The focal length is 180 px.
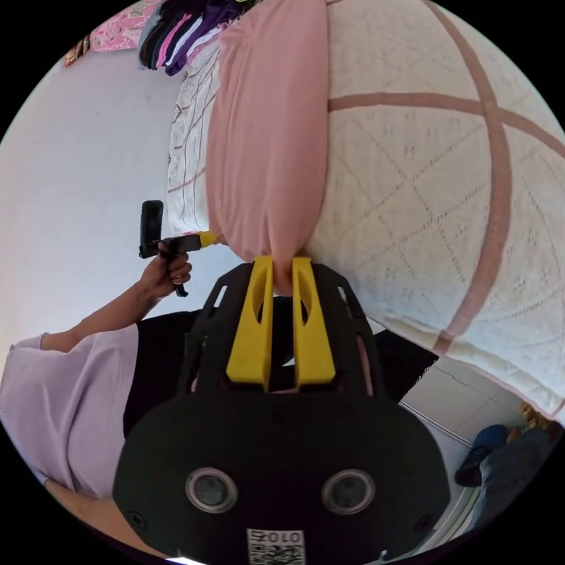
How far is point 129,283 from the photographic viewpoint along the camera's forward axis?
1.983ft

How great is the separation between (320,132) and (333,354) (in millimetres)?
137

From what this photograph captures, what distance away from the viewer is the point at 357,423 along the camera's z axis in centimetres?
4.1

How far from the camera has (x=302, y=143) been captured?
4.01 inches

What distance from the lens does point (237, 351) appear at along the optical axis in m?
0.07

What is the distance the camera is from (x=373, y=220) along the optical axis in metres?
0.10

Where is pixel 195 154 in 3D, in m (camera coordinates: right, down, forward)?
(-0.229, -0.334, 0.362)

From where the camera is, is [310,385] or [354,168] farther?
[354,168]

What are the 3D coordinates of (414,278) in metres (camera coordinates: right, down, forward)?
(0.079, -0.003, 0.089)

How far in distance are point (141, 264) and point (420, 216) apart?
0.88m

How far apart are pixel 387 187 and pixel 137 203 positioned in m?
0.83

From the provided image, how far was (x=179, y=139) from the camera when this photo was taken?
1.554ft

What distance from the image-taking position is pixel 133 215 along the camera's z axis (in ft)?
1.77

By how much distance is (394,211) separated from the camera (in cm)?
8.4

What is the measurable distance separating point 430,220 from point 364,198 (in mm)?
42

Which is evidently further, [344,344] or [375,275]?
[375,275]

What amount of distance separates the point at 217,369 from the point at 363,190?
0.12 meters

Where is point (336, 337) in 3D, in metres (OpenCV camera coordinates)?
(0.023, 0.024, 0.073)

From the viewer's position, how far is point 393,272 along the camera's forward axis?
10.0 cm

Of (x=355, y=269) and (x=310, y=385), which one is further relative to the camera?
(x=355, y=269)

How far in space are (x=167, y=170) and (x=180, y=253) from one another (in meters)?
0.56
